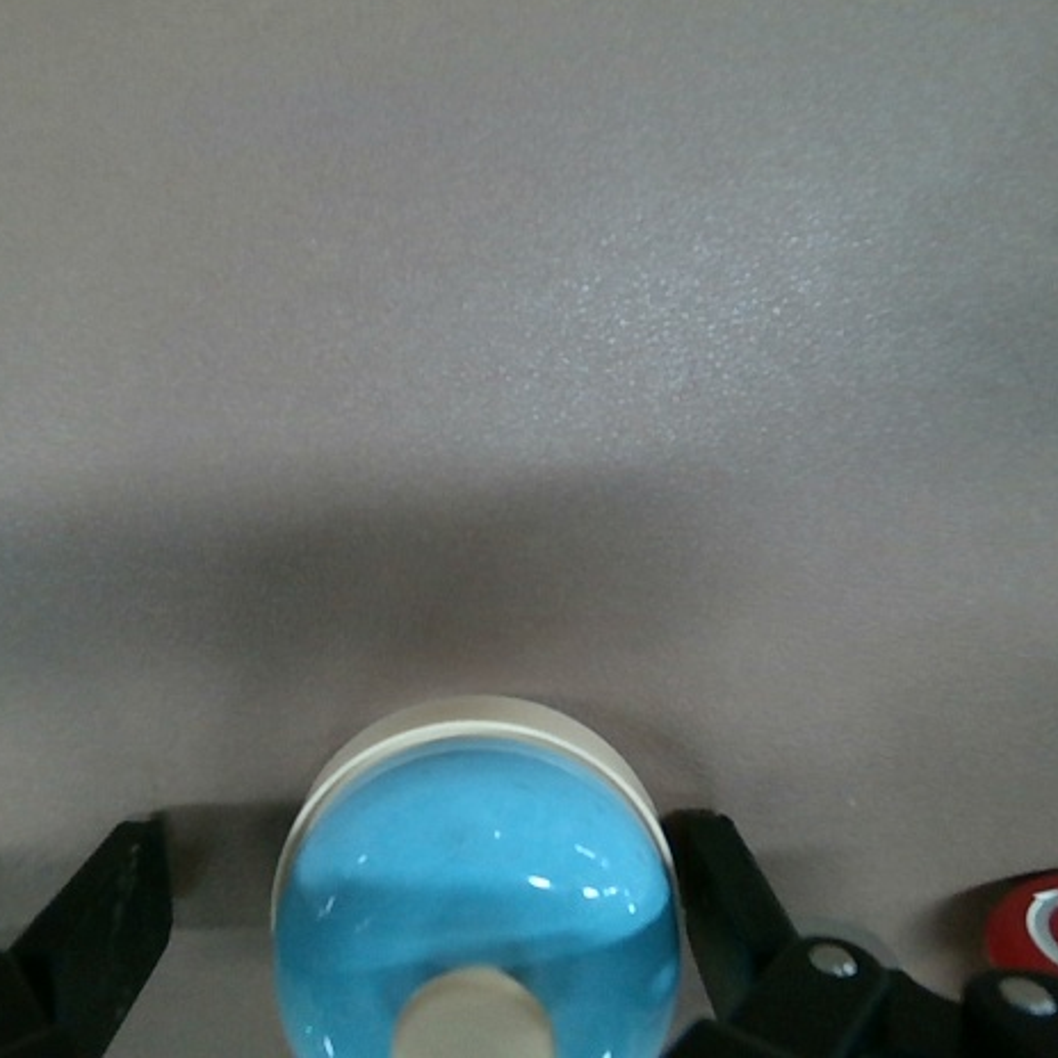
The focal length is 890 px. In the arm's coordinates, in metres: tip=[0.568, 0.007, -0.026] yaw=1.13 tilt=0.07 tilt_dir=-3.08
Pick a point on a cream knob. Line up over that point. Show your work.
Cream knob: at (475, 1020)
Going straight down, the gripper lands at: (425, 835)
Gap right in the image ≈ 0.012 m
Gap up in the image ≈ 0.001 m
Image right, in the arm's axes = (cos(yaw), sin(yaw)) = (cos(1.13), sin(1.13)) = (0.427, 0.904)
Image up, in the arm's axes = (-sin(yaw), cos(yaw)) = (-0.904, 0.427)
Move = gap right × image right + gap up × image up = 0.012 × (0.427, 0.904) + 0.001 × (-0.904, 0.427) = (0.004, 0.011) m
New position = tip + move = (0.568, 0.007) + (0.004, 0.011) = (0.572, 0.018) m
Distance to move = √(0.004² + 0.011²) = 0.012 m
Already lined up (within 0.02 m)? 0.012 < 0.02, so yes
